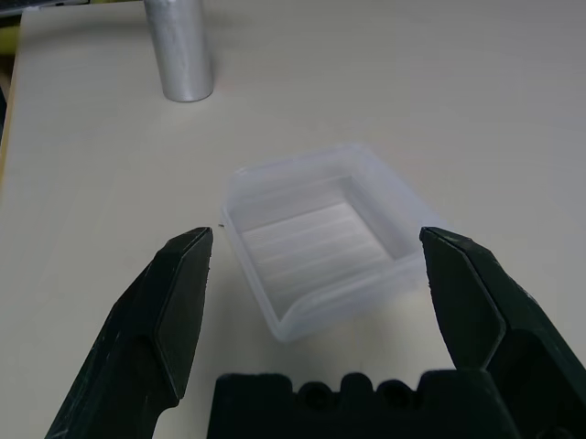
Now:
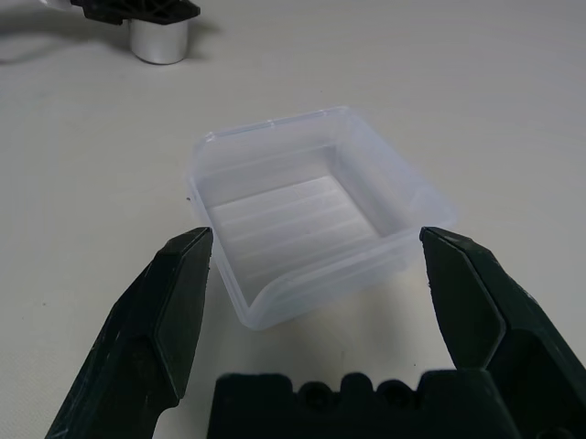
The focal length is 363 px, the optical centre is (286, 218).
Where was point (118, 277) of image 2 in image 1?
hidden
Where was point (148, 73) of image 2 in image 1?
[179, 110]
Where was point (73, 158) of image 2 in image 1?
[118, 190]
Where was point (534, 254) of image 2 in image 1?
[534, 274]
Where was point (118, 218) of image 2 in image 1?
[160, 243]
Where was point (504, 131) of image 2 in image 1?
[507, 158]
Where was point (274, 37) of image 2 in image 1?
[291, 73]
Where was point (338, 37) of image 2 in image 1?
[350, 71]
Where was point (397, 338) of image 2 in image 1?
[410, 350]
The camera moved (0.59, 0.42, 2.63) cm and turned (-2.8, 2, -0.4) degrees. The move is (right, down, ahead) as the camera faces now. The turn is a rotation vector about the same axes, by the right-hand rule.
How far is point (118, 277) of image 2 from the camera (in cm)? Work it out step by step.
In image 1: hidden, so can't triangulate
Depth by eye ≈ 17.6 cm
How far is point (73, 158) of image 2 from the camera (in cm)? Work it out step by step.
In image 1: (118, 190)
Lens distortion: small
With the camera's turn undone = (118, 190) rotated by (2.8, -2, 0.4) degrees = (102, 170)
Disparity in x = 102 − 73 = 29 px
Pixels from centre = 102 − 286 = -184 px
Depth = (focal length × move right − pixels from centre × move ahead) / disparity = (363 × 0.59 − (-184) × 2.63) / 29 = (214.17 − (-483.92)) / 29 = 698.09 / 29 = 24.1 cm
